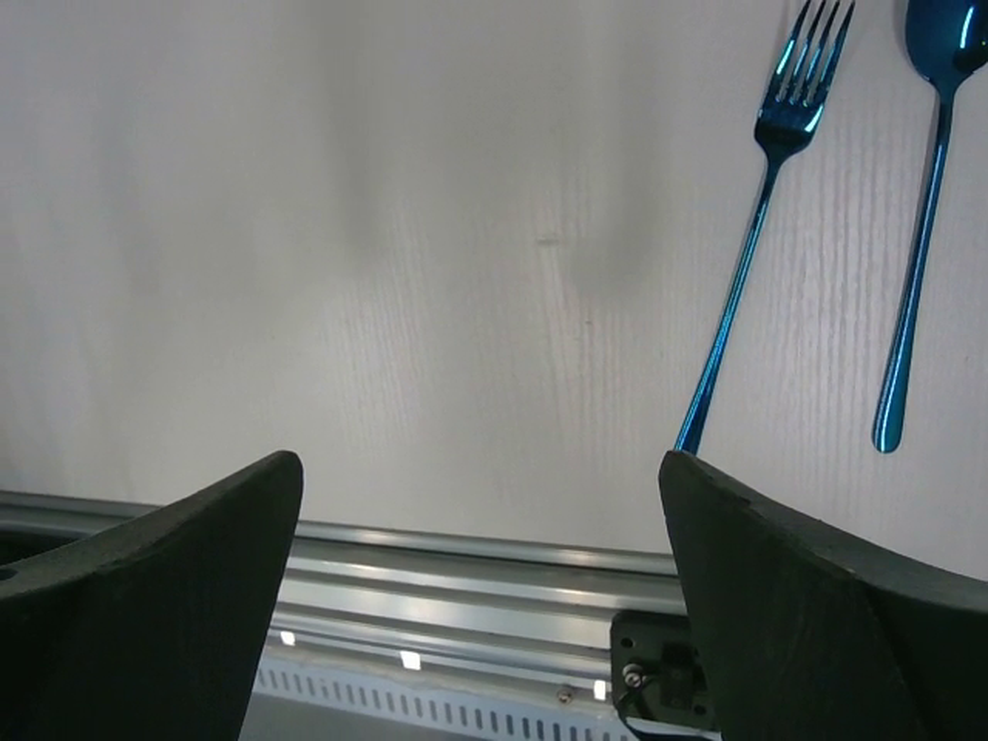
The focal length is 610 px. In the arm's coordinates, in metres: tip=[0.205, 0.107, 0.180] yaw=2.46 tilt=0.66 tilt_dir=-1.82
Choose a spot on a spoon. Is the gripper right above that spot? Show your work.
Spoon: at (945, 30)
Where the gripper would land: (585, 327)
Offset right in the picture ~ 0.130 m
Offset up in the picture ~ 0.126 m
Picture right, in the arm's axes = (cos(yaw), sin(yaw)) = (cos(2.46), sin(2.46)) = (-0.777, 0.630)
Picture up, in the arm's axes = (-sin(yaw), cos(yaw)) = (-0.630, -0.777)
Move = offset right * picture right + offset up * picture up = 0.130 * (-0.777, 0.630) + 0.126 * (-0.630, -0.777) = (-0.180, -0.016) m
Target = tip + move = (0.205, 0.107) + (-0.180, -0.016) = (0.025, 0.091) m
Length of the move = sqrt((-0.180)**2 + (-0.016)**2) = 0.181 m
Lined up (within 0.02 m)? 0.181 >= 0.02, so no
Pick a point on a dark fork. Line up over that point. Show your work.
Dark fork: at (791, 115)
Where the gripper would land: (585, 327)
Offset right in the picture ~ 0.081 m
Offset up in the picture ~ 0.098 m
Picture right, in the arm's axes = (cos(yaw), sin(yaw)) = (cos(2.46), sin(2.46)) = (-0.777, 0.630)
Picture up, in the arm's axes = (-sin(yaw), cos(yaw)) = (-0.630, -0.777)
Move = offset right * picture right + offset up * picture up = 0.081 * (-0.777, 0.630) + 0.098 * (-0.630, -0.777) = (-0.125, -0.025) m
Target = tip + move = (0.205, 0.107) + (-0.125, -0.025) = (0.080, 0.082) m
Length of the move = sqrt((-0.125)**2 + (-0.025)**2) = 0.127 m
Lined up before moving (within 0.02 m)? 0.127 >= 0.02, so no
